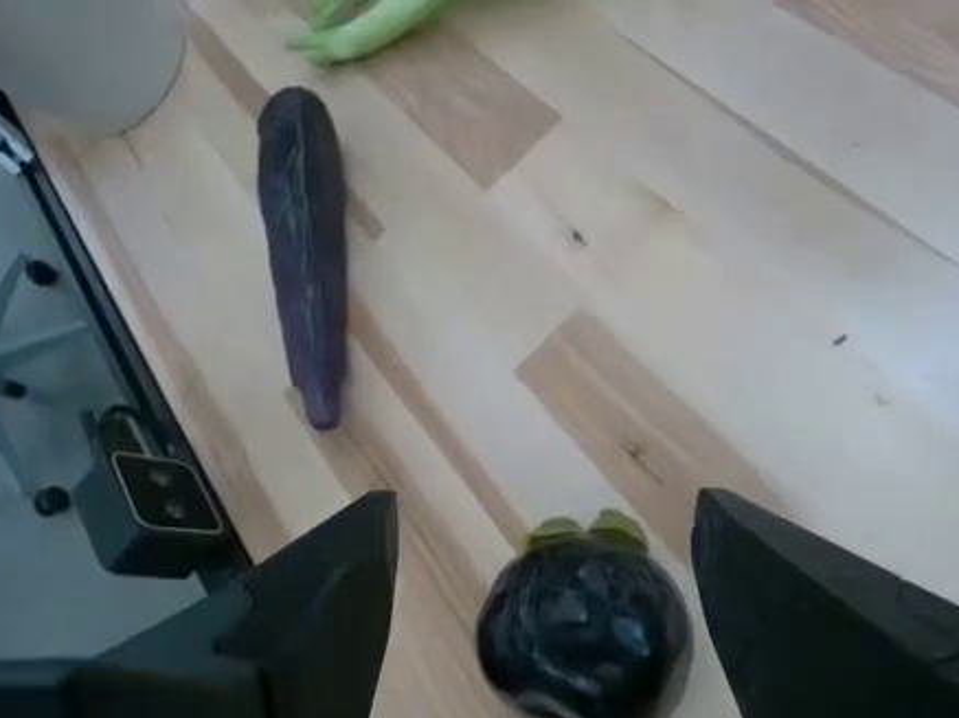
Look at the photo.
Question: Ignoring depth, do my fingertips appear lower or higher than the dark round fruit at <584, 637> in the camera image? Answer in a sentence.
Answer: In the camera image, the fingertips appear higher than the dark round fruit at <584, 637>.

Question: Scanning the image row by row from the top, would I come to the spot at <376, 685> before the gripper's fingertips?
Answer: No.

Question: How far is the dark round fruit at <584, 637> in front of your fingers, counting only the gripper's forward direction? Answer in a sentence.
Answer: The fingertips would come level with the dark round fruit at <584, 637> after a forward move of 68 millimetres.

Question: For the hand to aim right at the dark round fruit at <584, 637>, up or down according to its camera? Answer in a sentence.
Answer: To face the dark round fruit at <584, 637> head-on, the arm should shift in its camera frame down.

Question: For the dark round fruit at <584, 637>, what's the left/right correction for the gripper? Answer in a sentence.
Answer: In the left-right direction, the dark round fruit at <584, 637> is displaced from the claw by 17 millimetres right.

